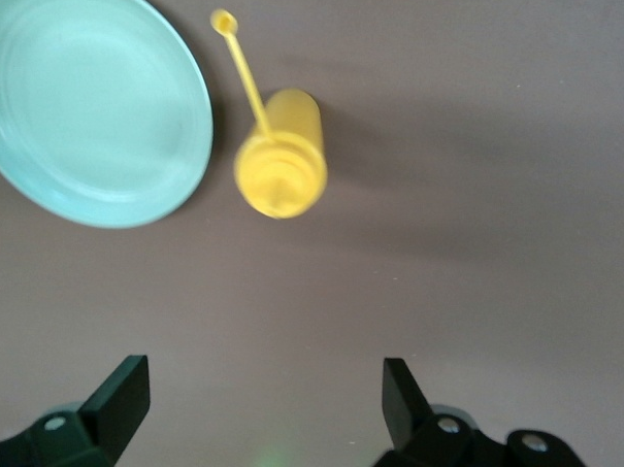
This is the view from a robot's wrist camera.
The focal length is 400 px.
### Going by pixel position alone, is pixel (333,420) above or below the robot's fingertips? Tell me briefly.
Pixel (333,420) appears below the robot's fingertips in the photo.

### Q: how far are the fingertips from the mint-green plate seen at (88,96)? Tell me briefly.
The mint-green plate seen at (88,96) is 28.2 cm away.

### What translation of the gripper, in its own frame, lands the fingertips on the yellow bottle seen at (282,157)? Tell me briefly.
0.4 cm to the right, 8.7 cm up and 4.3 cm forward in the gripper frame.

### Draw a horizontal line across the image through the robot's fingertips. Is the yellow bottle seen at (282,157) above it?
Yes.

